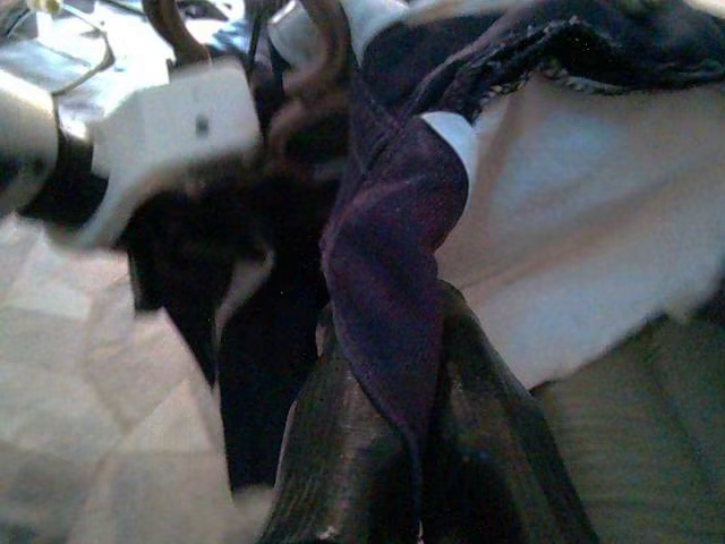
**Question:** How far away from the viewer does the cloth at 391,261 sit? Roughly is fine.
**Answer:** about 64 mm

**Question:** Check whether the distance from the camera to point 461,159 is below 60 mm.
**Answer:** no

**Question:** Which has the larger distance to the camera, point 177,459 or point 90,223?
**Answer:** point 177,459

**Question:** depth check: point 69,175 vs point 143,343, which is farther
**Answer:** point 143,343

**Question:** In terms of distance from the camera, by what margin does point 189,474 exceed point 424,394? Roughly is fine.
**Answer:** about 727 mm

